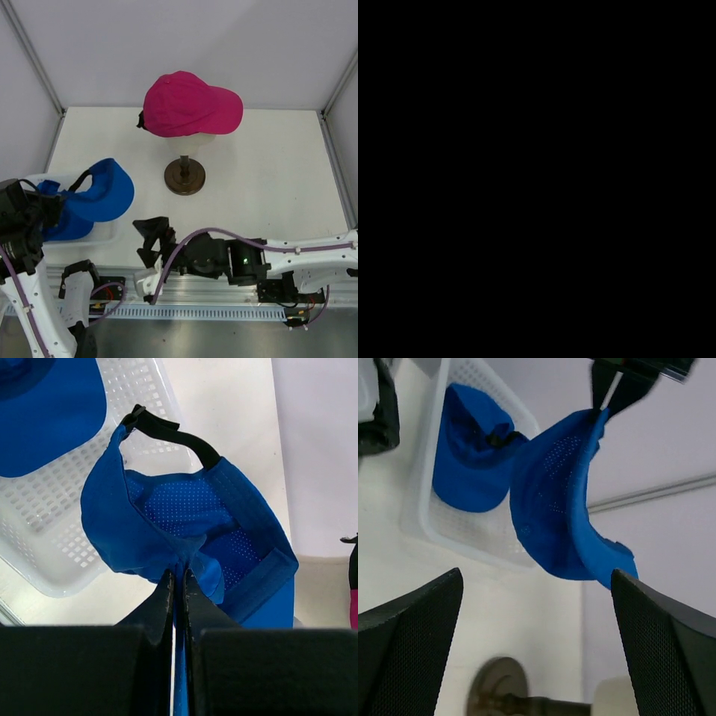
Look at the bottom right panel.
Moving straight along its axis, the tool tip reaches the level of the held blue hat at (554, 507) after 143 millimetres.
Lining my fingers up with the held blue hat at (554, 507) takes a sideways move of 17 millimetres right.
